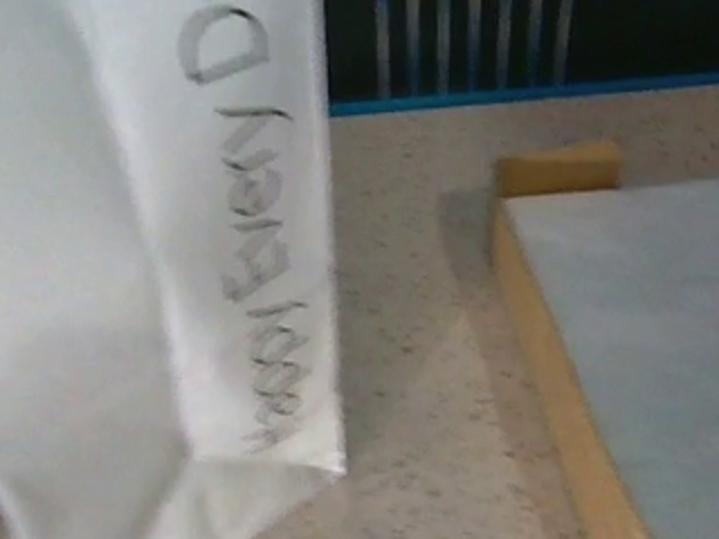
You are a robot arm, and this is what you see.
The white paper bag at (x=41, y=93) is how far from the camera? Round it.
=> It's about 17 cm away.
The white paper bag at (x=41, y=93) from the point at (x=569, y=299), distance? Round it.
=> Close to 23 cm.
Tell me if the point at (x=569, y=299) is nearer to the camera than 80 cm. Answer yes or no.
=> yes
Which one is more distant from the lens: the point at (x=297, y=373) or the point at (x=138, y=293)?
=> Farther: the point at (x=297, y=373)
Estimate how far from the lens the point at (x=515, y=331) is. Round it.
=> Looks like 38 cm.
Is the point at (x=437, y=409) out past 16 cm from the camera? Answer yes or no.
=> yes
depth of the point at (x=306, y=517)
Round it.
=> 33 cm or so.
